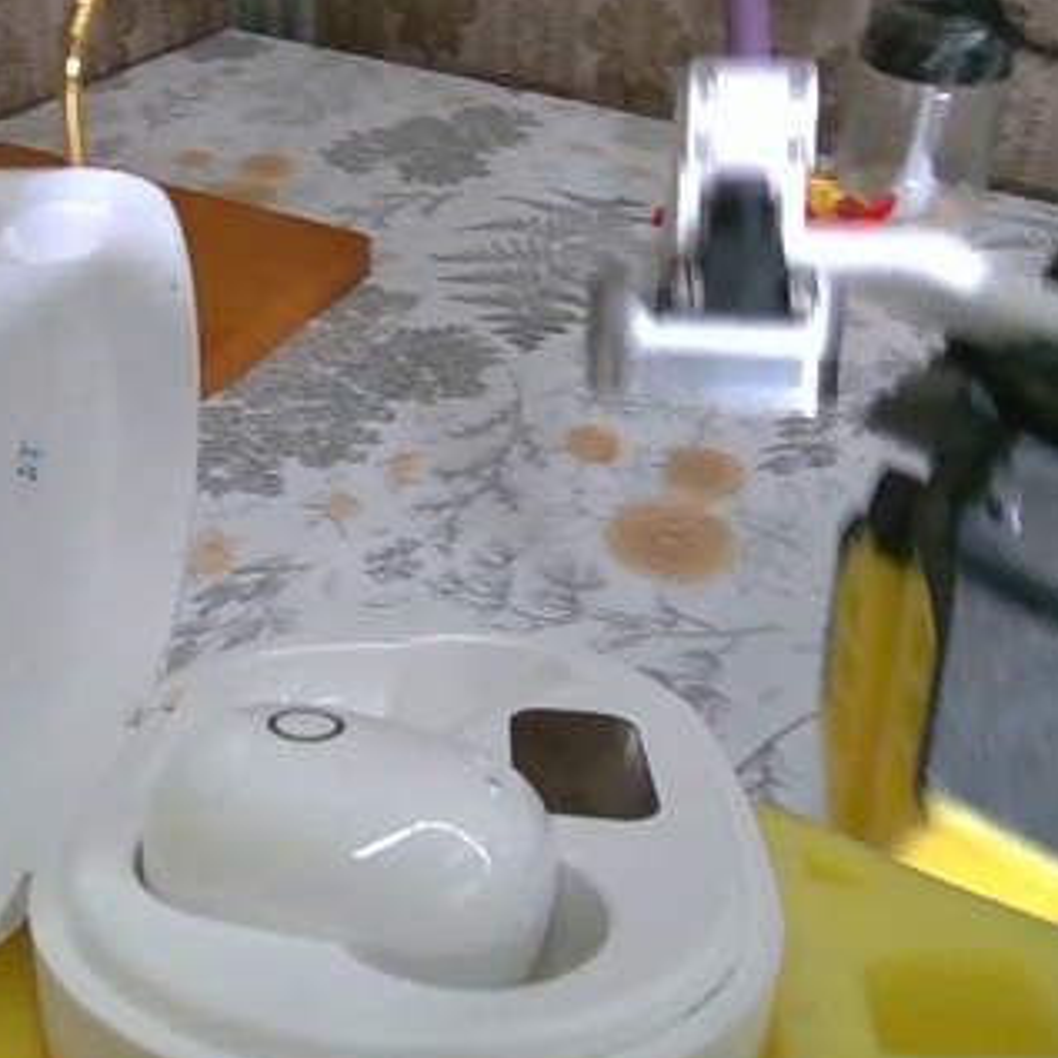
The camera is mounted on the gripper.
1. Laying a cloth over one half of the frame, left or right, which half leaves the white oval earbud at column 365, row 832 covered?
left
2. Imagine arms parked at each side of the frame. Which arm, right or left, would need to stretch less to reach the white oval earbud at column 365, row 832?
left
